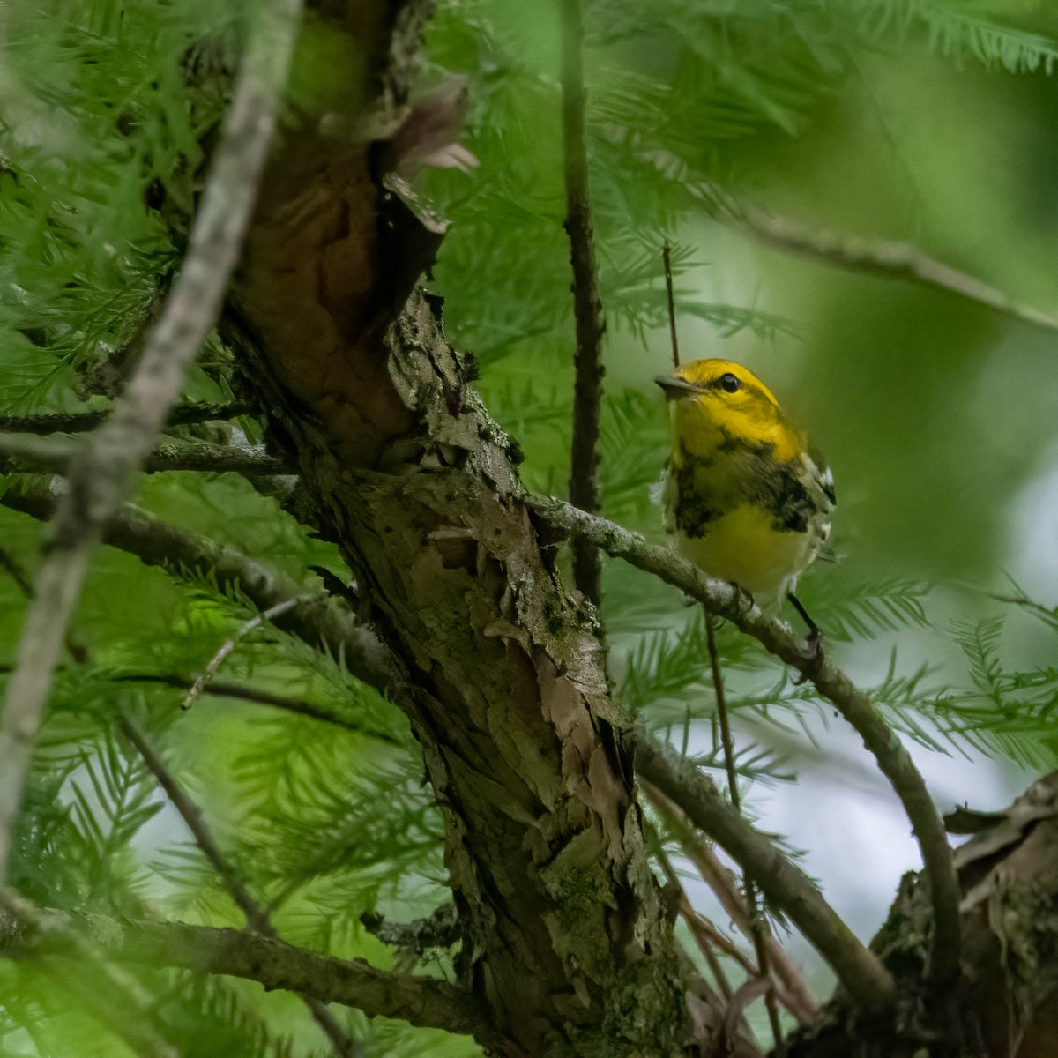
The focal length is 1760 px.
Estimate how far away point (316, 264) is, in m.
0.321
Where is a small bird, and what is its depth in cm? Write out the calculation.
Position in the image: (741, 482)
Edge pixels: (697, 360), (814, 637)
Size in the image = sqrt((814 - 697)^2 + (637 - 360)^2) = 301 px
True size: about 9.5 cm
Distance = focal length * true size / size in the image = 1760 * 9.5 / 301 = 55.5 cm
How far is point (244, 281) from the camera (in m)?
0.320
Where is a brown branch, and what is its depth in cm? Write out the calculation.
Position in the image: (822, 681)
Edge pixels: (560, 499), (957, 969)
Size in the image = sqrt((957 - 560)^2 + (969 - 499)^2) = 615 px
True size: about 15.4 cm
Distance = focal length * true size / size in the image = 1760 * 15.4 / 615 = 44.1 cm
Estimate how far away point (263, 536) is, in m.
0.498
